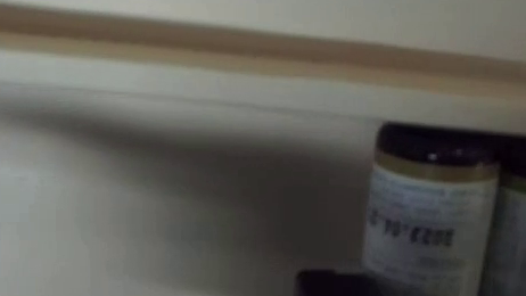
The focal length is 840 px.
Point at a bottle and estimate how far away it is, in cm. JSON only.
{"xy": [426, 244], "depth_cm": 15.5}
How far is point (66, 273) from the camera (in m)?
0.181
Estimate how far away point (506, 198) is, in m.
0.158
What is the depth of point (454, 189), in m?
0.151
